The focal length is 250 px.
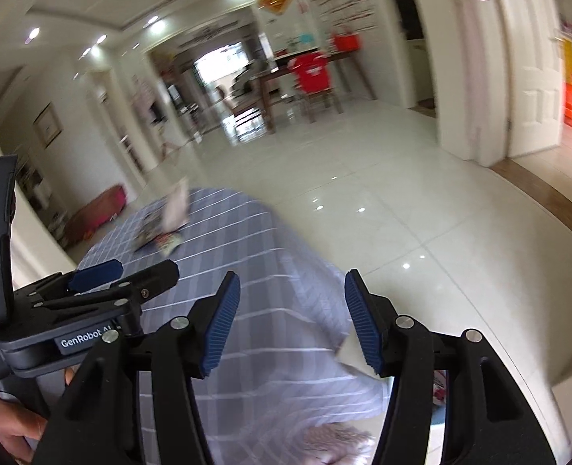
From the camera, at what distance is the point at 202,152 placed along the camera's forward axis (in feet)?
10.622

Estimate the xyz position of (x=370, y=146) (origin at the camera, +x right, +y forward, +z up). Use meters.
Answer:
(0.660, 1.769, 0.664)

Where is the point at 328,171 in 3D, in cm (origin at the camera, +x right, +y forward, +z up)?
(30.2, 168.7, 42.6)

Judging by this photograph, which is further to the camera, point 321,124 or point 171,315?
point 321,124

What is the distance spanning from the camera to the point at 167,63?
3752mm

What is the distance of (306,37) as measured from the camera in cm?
322.6

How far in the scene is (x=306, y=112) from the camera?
2.970 meters

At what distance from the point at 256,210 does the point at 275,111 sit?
376.2 centimetres

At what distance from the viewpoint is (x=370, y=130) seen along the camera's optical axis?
1.979 m

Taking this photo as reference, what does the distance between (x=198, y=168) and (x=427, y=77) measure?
9.437 feet

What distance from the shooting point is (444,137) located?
1.359 m

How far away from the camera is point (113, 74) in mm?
2593

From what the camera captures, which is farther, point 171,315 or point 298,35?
point 298,35

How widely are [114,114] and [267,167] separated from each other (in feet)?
10.120

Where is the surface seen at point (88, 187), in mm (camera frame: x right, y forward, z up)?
(-2702, 2506, 548)

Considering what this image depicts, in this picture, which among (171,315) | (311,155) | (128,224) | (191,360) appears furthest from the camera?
(311,155)

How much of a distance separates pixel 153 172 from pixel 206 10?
9.646 ft

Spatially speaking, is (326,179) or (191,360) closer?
(191,360)

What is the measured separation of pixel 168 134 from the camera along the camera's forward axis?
12.544 ft

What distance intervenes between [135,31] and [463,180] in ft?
16.100

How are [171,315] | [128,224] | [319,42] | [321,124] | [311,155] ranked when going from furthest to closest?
[319,42], [321,124], [311,155], [128,224], [171,315]

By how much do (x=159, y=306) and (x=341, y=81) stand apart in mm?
3871

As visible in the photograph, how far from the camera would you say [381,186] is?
1373 mm
